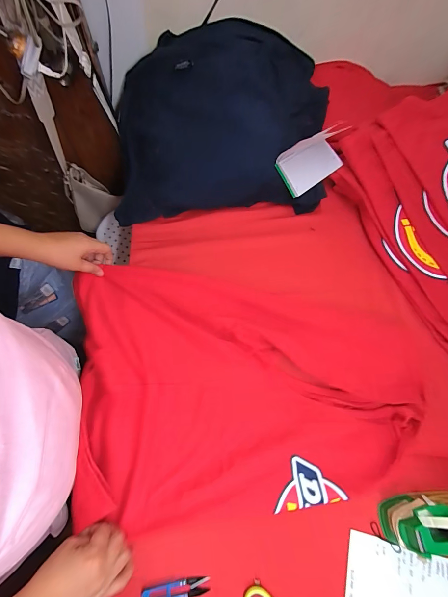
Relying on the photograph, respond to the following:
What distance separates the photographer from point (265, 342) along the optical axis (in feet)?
1.666

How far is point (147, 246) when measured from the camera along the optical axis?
23.84 inches

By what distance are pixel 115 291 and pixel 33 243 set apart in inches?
6.60

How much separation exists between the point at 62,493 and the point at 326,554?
0.407m

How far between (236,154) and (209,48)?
0.225 m

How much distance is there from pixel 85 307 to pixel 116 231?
14.75 inches

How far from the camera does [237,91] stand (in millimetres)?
584

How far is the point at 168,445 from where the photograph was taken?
44.9 cm

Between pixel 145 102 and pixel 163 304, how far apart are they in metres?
0.456

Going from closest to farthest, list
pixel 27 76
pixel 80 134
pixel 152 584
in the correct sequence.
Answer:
pixel 152 584
pixel 27 76
pixel 80 134

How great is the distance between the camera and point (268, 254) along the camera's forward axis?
0.608 meters

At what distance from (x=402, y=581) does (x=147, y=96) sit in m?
1.002

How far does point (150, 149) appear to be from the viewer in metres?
0.626

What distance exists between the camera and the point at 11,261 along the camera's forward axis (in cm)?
80.5

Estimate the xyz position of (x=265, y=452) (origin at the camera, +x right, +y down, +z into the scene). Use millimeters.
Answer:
(65, 263, 452)

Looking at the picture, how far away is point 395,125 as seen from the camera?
0.628 m

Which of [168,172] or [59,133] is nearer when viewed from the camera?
[168,172]

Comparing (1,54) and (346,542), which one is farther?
(1,54)

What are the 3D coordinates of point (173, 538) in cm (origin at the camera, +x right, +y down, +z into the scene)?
(-8.5, 39.3, 41.6)

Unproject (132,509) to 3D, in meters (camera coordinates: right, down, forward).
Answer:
(-0.154, 0.348, 0.418)

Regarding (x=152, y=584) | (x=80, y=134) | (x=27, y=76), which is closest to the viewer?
(x=152, y=584)

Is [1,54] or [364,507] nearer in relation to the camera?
[364,507]

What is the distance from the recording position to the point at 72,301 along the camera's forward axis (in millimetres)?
1009
